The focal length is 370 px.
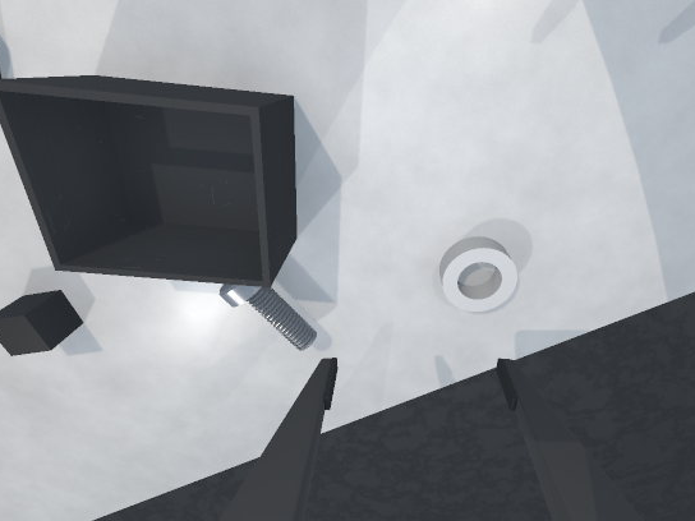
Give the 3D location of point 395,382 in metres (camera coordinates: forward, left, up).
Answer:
(0.338, -0.047, -0.112)

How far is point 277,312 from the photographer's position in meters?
0.281

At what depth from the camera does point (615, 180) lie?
8.99 inches

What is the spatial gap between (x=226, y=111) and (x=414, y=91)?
112mm

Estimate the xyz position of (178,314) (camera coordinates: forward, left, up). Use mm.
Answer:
(324, 136, -44)

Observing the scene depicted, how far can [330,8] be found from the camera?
20.5cm

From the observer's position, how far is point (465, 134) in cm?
22.7

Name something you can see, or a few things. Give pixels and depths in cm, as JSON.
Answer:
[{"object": "bolt", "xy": [272, 312], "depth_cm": 27.9}, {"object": "bin", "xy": [155, 175], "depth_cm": 26.3}]

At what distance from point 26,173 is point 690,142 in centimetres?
38.1

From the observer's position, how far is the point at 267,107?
183 mm

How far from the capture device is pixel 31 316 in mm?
300

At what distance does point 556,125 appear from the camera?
21.7cm

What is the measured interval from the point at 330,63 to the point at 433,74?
0.062 metres

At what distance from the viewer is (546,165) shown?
0.230m
